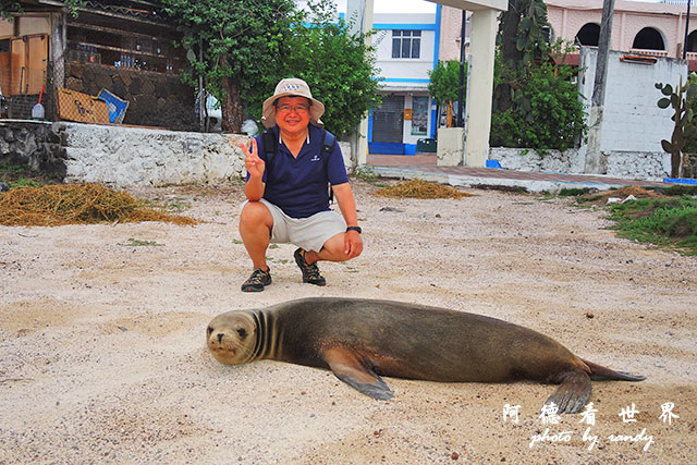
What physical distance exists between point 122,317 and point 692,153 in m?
18.6

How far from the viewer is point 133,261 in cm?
464

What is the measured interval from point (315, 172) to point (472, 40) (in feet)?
39.5

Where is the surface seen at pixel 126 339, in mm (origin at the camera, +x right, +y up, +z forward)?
(-1048, -505, 2908)

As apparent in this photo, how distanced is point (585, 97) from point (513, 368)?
50.7 feet

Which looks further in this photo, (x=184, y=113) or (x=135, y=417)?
(x=184, y=113)

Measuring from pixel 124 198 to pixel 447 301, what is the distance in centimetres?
438

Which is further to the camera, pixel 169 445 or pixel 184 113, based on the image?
pixel 184 113

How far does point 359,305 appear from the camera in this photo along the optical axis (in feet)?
8.96

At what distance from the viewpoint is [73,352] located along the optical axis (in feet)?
8.98

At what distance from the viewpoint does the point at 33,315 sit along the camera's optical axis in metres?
3.20

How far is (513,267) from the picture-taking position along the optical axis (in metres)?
4.94

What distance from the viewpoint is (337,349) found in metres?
2.57

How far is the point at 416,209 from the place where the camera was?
8.55m

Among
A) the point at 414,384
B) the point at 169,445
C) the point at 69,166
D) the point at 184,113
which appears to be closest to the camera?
the point at 169,445

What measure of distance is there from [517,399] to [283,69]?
9633mm

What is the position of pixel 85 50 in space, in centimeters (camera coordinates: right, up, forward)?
(-414, 286, 968)

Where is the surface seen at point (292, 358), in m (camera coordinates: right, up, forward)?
(-0.24, -0.55, 2.65)

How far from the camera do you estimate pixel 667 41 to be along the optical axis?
2991 centimetres

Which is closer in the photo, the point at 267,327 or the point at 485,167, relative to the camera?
the point at 267,327

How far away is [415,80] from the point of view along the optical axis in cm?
3238

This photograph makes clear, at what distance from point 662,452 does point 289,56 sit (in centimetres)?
1012

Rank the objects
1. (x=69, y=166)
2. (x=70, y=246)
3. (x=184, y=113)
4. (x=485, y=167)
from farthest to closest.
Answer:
(x=485, y=167)
(x=184, y=113)
(x=69, y=166)
(x=70, y=246)
